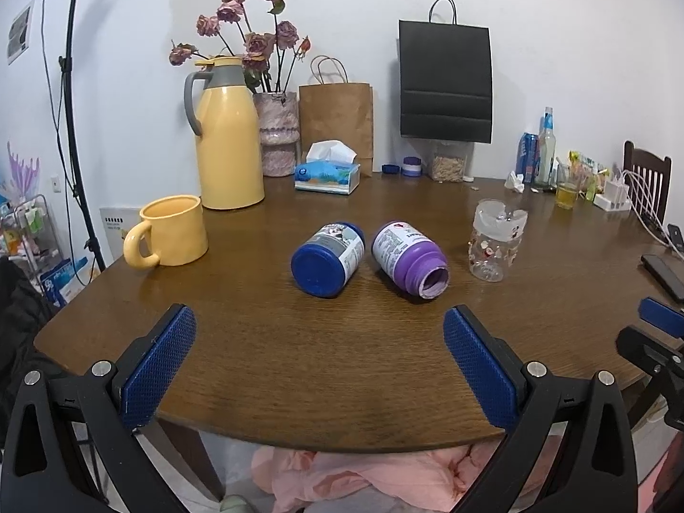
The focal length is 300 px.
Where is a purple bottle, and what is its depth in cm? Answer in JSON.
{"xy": [414, 262], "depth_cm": 29.0}
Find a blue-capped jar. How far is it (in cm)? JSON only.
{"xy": [326, 260], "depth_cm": 29.8}
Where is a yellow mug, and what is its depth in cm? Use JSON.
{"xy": [173, 230], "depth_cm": 36.2}
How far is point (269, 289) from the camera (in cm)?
33.6
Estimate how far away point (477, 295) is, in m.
0.307
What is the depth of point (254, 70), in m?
0.690
